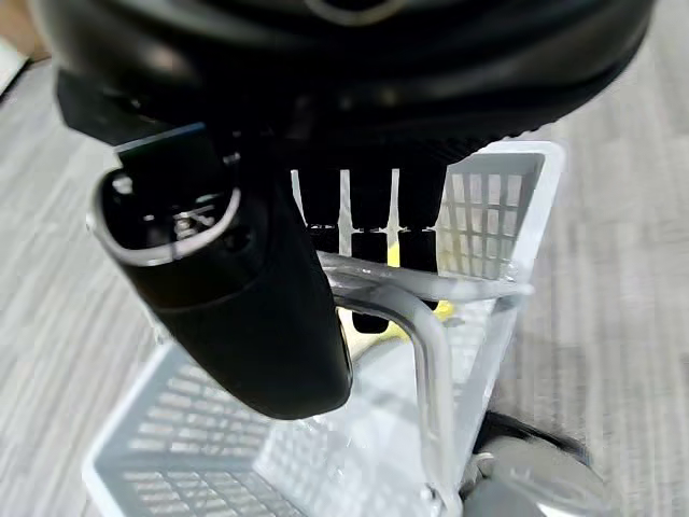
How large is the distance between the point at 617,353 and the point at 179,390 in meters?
0.669

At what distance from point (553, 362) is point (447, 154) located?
0.636 meters

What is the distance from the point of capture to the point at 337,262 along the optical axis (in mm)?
107

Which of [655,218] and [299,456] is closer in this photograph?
[299,456]

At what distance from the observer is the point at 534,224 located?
236 millimetres

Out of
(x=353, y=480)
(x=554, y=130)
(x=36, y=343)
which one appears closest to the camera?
(x=353, y=480)

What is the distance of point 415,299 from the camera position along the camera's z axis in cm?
10.0

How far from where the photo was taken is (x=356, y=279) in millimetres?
102

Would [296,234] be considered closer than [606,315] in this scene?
Yes

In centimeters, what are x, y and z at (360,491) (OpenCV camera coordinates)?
(1.9, 24.8, 36.3)

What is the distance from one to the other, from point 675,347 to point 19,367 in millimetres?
1677

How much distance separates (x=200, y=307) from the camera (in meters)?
0.055

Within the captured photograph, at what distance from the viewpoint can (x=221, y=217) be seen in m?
0.053

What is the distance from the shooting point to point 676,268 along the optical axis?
575 mm

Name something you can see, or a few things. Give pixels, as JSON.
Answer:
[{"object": "handle bar", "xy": [424, 285]}]

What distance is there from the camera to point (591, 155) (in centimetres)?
72.3

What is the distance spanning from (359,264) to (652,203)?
815 mm

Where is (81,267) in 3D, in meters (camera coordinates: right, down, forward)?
(-0.927, -0.006, 1.155)
